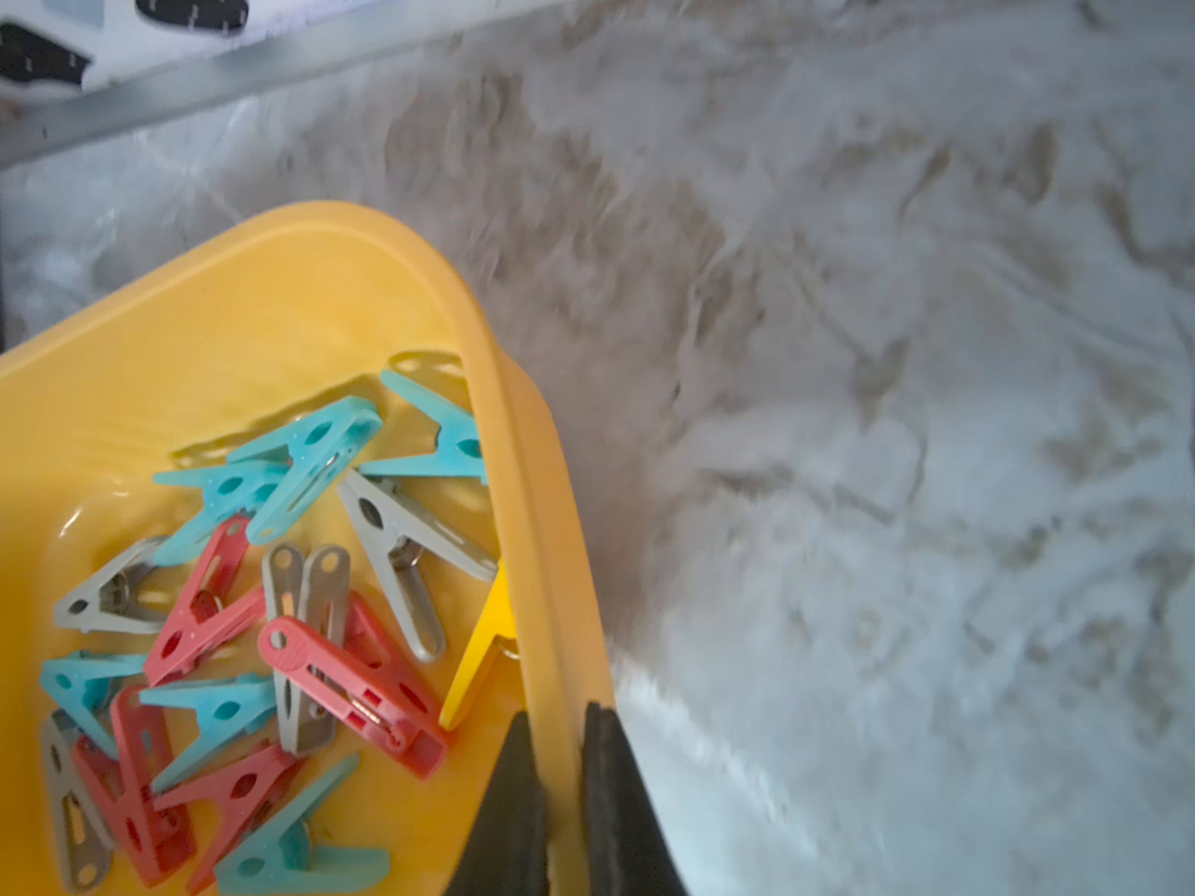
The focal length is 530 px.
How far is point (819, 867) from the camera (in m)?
0.151
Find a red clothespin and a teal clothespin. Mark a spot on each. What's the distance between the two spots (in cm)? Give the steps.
Red clothespin: pixel (385, 706), depth: about 15.0 cm
Teal clothespin: pixel (270, 864), depth: about 16.4 cm
Gap across the image: about 6.6 cm
Depth gap = 16.4 - 15.0 = 1.4 cm
Distance = sqrt(gap across the image^2 + depth gap^2) = sqrt(6.6^2 + 1.4^2) = 6.7 cm
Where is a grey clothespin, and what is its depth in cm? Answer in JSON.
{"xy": [396, 526], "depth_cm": 15.4}
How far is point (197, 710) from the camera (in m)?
0.171
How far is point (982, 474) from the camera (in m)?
0.137
